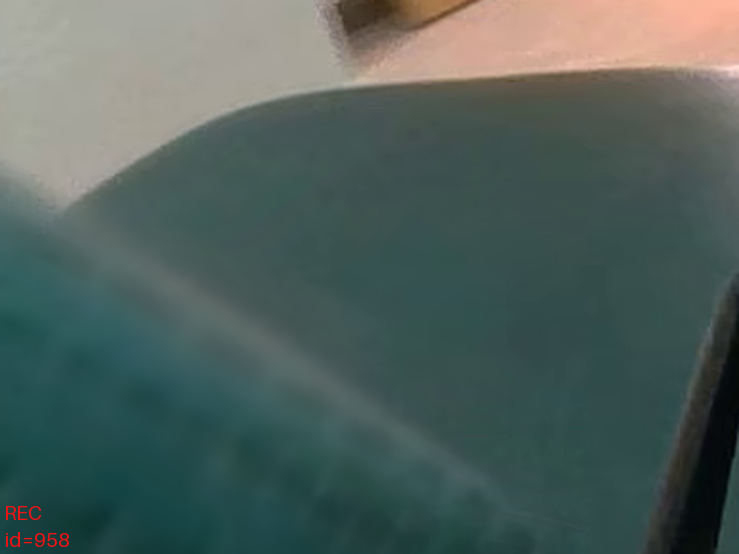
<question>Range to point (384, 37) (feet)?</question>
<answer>9.2 feet</answer>
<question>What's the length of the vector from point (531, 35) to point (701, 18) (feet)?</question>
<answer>1.2 feet</answer>
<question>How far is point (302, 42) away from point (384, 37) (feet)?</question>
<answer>4.6 feet</answer>
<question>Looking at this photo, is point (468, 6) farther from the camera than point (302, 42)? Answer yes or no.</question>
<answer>yes</answer>
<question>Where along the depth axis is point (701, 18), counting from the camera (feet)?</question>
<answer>7.6 feet</answer>
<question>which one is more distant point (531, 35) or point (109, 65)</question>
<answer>point (531, 35)</answer>
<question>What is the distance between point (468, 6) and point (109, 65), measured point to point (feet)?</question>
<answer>5.5 feet</answer>
